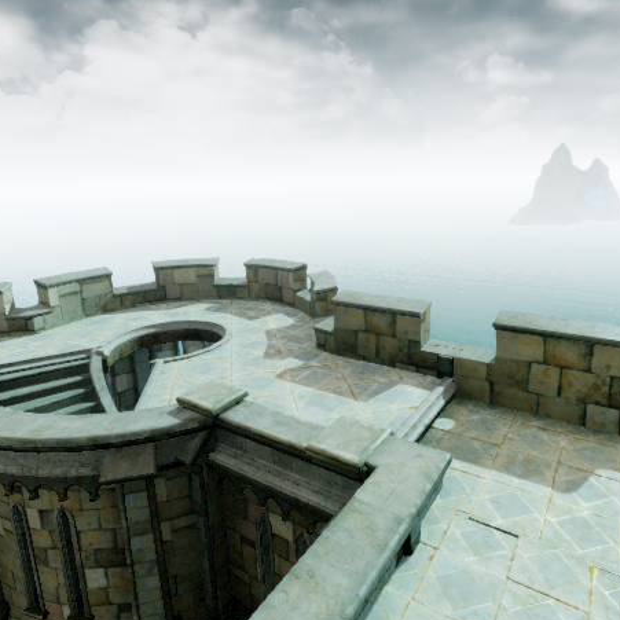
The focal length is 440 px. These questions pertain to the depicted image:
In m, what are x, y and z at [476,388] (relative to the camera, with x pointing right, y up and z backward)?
(3.57, -1.66, -9.27)

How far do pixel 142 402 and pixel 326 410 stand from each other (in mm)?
3719

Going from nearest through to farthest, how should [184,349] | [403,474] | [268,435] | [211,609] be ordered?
[403,474] < [268,435] < [211,609] < [184,349]

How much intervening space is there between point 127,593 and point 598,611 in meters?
8.50

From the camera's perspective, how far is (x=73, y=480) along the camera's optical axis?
28.6 ft

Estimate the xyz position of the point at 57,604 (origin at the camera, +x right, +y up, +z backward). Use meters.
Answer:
(-4.98, -5.83, -9.70)

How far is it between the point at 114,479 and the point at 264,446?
2560mm

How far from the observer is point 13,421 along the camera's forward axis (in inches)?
345

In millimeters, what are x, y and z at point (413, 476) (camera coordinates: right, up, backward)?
(1483, -2331, -6303)

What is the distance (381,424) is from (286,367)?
3.30m

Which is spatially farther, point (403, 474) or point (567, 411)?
point (567, 411)

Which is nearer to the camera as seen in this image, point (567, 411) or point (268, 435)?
point (268, 435)

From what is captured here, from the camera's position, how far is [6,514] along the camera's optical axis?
950 cm

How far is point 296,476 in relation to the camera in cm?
777

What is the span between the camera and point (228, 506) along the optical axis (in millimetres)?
9397

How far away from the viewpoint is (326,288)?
1197 cm

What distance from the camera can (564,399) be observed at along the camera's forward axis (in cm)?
825

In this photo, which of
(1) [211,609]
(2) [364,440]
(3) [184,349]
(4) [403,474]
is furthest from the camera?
(3) [184,349]

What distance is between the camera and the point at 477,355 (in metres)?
9.28

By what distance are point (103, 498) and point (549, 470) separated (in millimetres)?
7972

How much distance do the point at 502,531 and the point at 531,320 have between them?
411 cm

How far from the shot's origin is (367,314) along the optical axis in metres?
10.4

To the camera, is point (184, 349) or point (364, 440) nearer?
point (364, 440)
